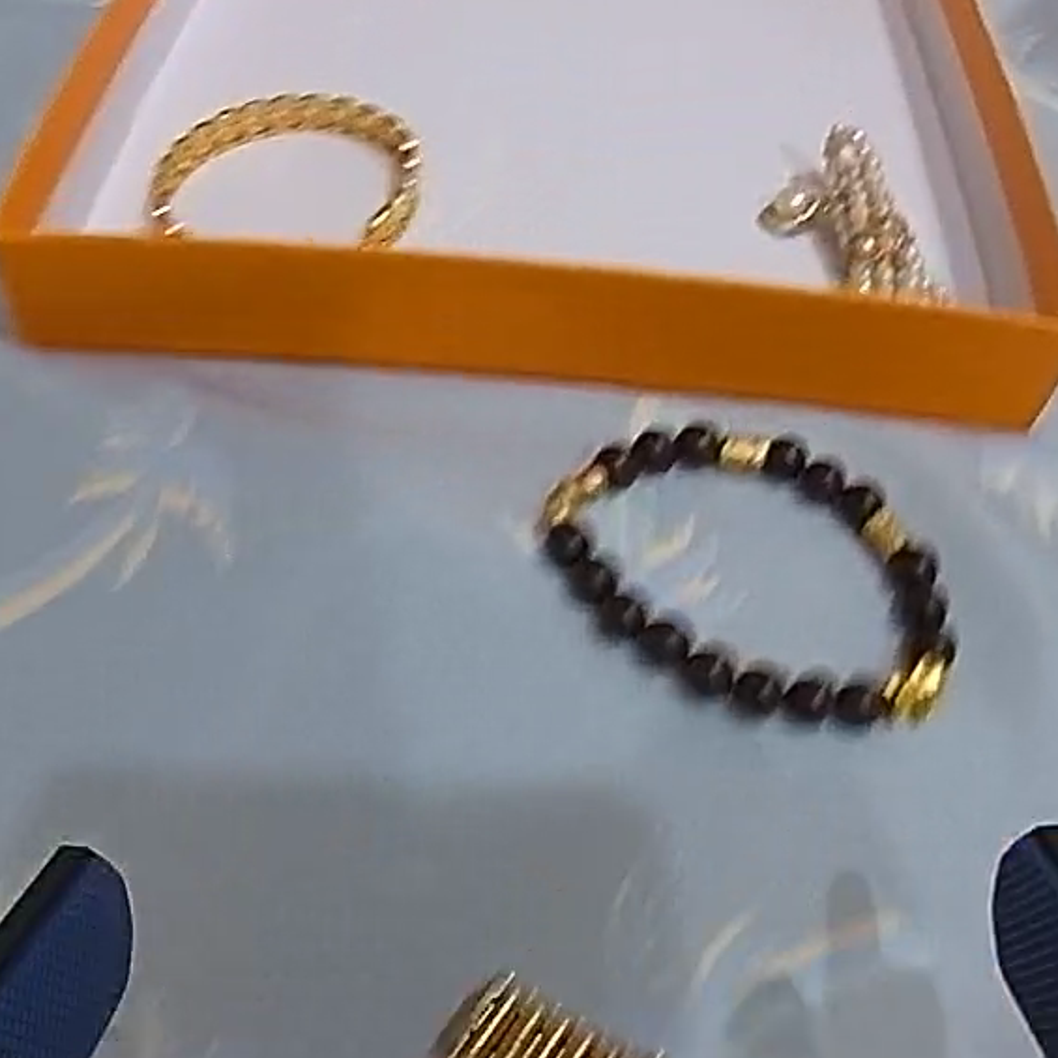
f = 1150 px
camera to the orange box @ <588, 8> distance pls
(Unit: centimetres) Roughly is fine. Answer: about 29 cm
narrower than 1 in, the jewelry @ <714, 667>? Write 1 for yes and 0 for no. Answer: 0
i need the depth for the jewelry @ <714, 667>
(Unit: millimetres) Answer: about 172 mm
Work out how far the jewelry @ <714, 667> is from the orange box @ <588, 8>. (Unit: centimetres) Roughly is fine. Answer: about 20 cm
